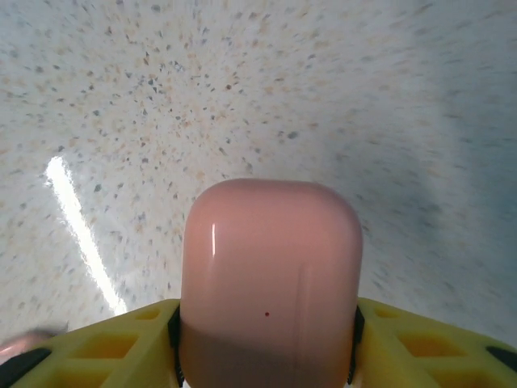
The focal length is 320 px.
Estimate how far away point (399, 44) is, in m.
0.16
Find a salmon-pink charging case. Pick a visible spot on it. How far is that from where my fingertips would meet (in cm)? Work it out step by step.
Where the fingertips would meet: pixel (264, 314), depth ≈ 9.3 cm
Salmon-pink charging case: pixel (273, 248), depth ≈ 6.9 cm
Ahead = object depth - fingertip depth = 6.9 - 9.3 = -2.4 cm
Right of the fingertips ≈ 0.2 cm
Down from the fingertips ≈ -2.3 cm
Distance = √(ahead² + right² + down²) = √((-2.4)² + 0.2² + (-2.3)²) = 3.3 cm
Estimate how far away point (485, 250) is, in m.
0.17
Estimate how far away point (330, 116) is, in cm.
16.4
